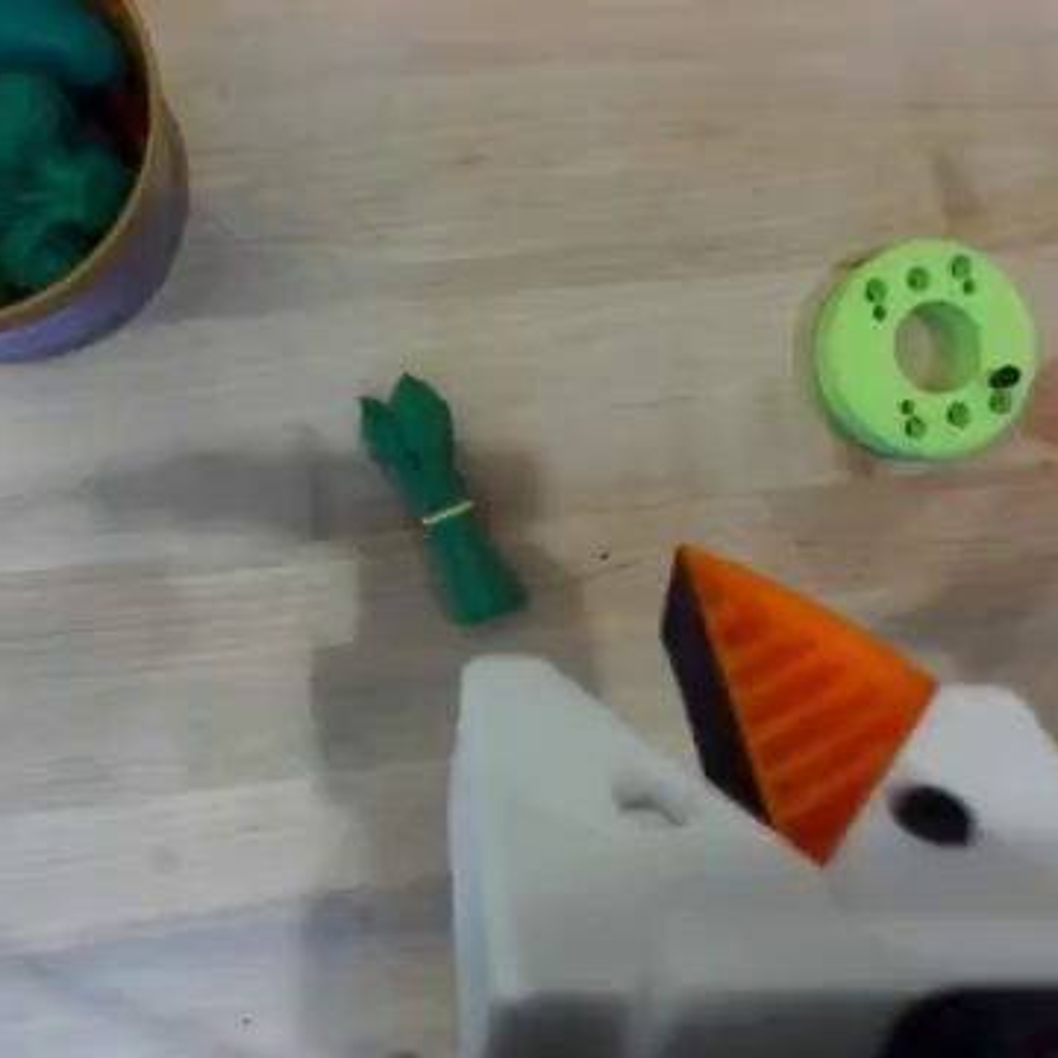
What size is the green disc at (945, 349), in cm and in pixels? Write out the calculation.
Actual span: about 9.0 cm
Opposite edges: (815, 349), (1033, 349)
Span in the image = 1033 - 815 = 218 px
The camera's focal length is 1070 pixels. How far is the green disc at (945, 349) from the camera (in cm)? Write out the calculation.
Distance = focal length * actual span / span in the image = 1070 * 9.0 / 218 = 44.2 cm
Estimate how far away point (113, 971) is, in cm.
40.9
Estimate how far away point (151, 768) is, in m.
0.413
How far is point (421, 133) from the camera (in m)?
0.433
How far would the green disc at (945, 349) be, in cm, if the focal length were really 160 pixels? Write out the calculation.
Distance = focal length * actual span / span in the image = 160 * 9.0 / 218 = 6.6 cm
